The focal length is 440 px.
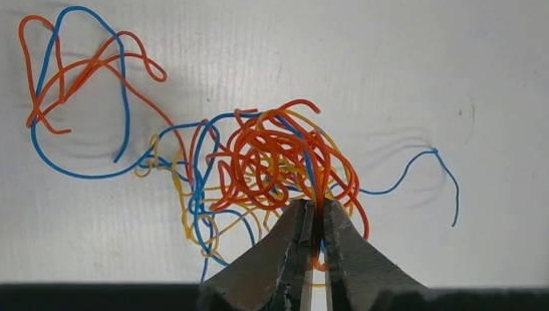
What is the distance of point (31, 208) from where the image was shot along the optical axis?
0.815 ft

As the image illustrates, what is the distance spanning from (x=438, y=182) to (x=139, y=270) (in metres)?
0.249

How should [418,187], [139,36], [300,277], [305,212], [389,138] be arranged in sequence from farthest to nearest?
1. [418,187]
2. [389,138]
3. [139,36]
4. [305,212]
5. [300,277]

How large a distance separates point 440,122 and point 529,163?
0.142 metres

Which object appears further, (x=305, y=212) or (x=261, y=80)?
(x=261, y=80)

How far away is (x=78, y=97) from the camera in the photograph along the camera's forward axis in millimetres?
244

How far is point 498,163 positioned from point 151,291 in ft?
1.413

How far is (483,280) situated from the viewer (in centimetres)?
44.1

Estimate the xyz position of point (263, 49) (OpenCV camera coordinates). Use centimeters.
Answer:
(-0.7, -6.7, 28.0)

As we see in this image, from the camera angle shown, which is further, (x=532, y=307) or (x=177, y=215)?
(x=177, y=215)

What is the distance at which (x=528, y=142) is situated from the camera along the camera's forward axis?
16.44 inches

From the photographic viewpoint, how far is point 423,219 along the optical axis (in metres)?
0.379

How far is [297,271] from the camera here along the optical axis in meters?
0.088

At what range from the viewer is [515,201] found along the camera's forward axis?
431 mm

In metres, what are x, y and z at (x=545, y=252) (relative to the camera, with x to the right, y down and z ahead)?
(0.312, 0.112, 0.481)

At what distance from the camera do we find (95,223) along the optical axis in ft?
0.868

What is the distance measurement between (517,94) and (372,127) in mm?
168

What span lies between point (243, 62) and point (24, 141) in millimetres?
125

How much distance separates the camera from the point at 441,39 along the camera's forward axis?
33.8 cm

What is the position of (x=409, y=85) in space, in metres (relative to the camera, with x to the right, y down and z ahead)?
(0.105, -0.055, 0.337)

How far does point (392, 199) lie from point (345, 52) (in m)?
0.129

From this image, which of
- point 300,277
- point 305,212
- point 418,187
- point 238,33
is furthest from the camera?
point 418,187

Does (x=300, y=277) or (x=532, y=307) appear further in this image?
(x=300, y=277)
